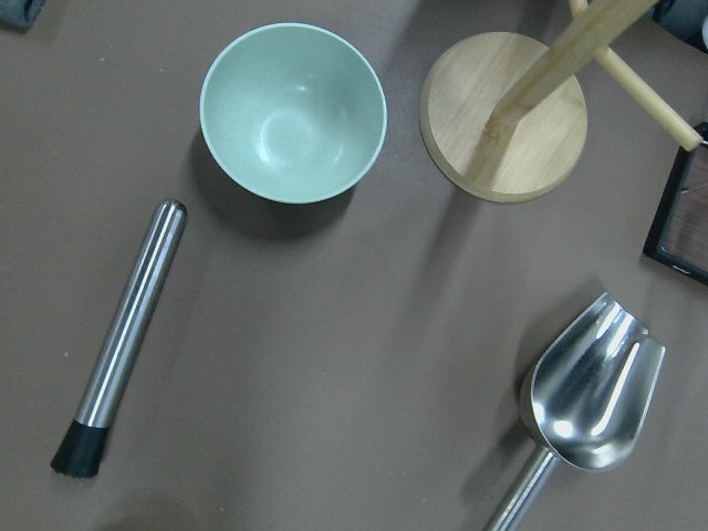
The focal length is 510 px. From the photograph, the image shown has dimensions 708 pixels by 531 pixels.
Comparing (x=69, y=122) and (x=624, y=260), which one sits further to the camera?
(x=624, y=260)

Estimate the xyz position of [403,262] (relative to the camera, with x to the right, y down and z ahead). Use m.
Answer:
(0.040, -0.001, 0.427)

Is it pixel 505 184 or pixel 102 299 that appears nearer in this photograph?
pixel 102 299

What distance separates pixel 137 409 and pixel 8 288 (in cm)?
13.4

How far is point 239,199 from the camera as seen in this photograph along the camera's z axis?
415 millimetres

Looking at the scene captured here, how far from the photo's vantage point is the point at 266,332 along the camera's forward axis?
40.7 centimetres

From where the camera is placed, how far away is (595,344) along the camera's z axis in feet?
1.38

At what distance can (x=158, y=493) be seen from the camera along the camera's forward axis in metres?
0.39

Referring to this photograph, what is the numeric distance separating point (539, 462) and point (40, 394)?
1.226 ft

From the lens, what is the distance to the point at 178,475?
388 millimetres

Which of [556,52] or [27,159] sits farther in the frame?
[27,159]

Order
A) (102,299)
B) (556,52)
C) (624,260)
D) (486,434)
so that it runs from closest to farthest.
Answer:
1. (556,52)
2. (102,299)
3. (486,434)
4. (624,260)

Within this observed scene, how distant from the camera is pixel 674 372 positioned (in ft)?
1.47

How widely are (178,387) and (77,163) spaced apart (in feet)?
0.63

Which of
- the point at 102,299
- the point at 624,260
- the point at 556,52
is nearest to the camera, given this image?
the point at 556,52

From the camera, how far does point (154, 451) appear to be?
1.270ft

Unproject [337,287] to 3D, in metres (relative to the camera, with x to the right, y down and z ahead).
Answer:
(-0.014, 0.019, 0.418)

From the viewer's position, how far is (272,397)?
0.40 m

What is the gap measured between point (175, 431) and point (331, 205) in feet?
0.71

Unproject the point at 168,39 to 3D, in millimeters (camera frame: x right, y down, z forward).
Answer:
(-154, -185, 421)

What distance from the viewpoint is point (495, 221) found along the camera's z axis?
44.2 centimetres

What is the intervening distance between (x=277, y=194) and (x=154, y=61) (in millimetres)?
158

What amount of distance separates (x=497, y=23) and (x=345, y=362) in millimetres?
330
